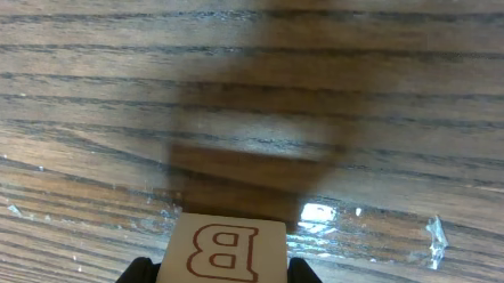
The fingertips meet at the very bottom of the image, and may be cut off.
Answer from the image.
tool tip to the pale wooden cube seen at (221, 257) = 0.5 inches
